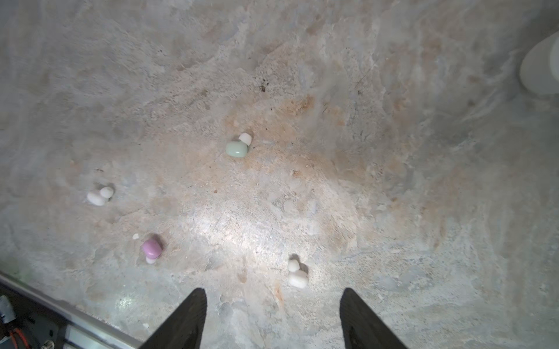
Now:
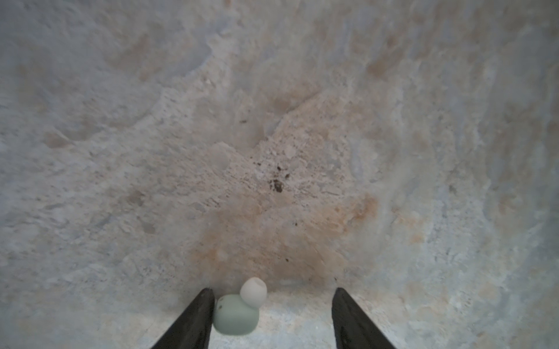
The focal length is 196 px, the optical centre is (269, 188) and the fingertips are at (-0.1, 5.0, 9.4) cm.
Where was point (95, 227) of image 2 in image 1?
[187, 105]
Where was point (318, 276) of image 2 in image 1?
[282, 140]
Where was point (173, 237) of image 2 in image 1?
[216, 112]
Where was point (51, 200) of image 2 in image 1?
[174, 93]
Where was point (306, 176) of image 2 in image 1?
[277, 84]
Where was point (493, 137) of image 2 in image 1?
[383, 62]
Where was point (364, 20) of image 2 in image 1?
[304, 9]
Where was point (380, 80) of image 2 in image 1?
[313, 35]
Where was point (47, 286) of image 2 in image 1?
[167, 131]
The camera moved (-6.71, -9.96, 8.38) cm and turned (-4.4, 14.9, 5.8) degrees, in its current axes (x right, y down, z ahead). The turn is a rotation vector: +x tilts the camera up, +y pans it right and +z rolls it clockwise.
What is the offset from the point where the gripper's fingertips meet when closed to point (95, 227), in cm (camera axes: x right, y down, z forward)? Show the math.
Match in image 1: (187, 105)
Lens distortion: small, but non-square pixels can throw off triangulation
Depth ≈ 8.4 cm
Right of the camera ≈ -7.5 cm
Down from the camera ≈ 1.5 cm
From the fingertips = (right, down, depth) − fingertips = (-7.5, 1.5, 8.4) − (-0.1, 5.0, 9.4) = (-7.4, -3.5, -1.0) cm
Between the fingers? no
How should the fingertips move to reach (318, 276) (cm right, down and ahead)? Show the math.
Match in image 1: (282, 140)
Lens distortion: small, but non-square pixels can throw off triangulation
Depth ≈ 10.1 cm
Right of the camera ≈ 2.5 cm
Down from the camera ≈ 4.2 cm
From the fingertips = (right, down, depth) − fingertips = (2.5, 4.2, 10.1) − (-0.1, 5.0, 9.4) = (2.6, -0.8, 0.7) cm
Between the fingers? maybe
